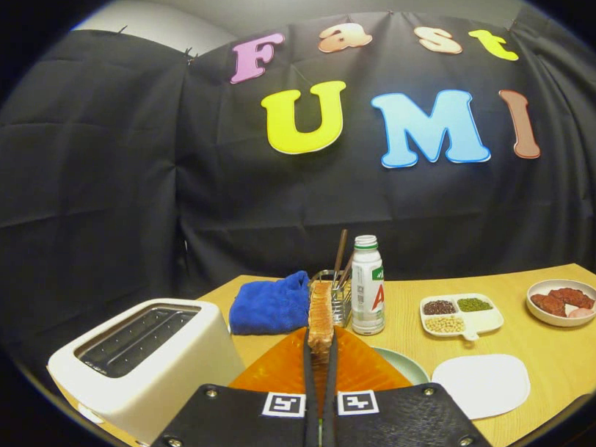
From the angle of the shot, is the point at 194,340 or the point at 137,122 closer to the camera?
the point at 194,340

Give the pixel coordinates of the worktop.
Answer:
[565, 357]

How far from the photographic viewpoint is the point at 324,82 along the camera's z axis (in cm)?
73.6

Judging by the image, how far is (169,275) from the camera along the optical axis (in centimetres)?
95.9

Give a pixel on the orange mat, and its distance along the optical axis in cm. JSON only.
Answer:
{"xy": [360, 371], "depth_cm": 8.0}

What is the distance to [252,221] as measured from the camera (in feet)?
2.907

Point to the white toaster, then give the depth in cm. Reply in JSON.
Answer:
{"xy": [147, 364], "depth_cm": 12.1}

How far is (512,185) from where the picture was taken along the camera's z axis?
20.20 inches

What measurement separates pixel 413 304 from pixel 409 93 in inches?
28.39

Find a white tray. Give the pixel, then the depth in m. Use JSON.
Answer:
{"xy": [481, 384], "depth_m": 0.168}

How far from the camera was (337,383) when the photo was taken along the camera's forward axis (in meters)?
0.072

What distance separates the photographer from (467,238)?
1.971 ft

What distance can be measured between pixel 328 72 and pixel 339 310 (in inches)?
35.10

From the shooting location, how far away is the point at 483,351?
0.778ft

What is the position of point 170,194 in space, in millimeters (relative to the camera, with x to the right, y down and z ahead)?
(-583, -154, 983)

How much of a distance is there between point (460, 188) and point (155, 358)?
78.5 cm

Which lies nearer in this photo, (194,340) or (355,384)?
(355,384)

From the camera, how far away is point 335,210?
0.760 m

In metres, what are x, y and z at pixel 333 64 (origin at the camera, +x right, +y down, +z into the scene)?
(0.112, -0.697, 0.712)

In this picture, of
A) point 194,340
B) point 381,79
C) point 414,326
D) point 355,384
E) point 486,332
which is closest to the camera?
point 355,384

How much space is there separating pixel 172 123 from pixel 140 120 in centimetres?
18.8
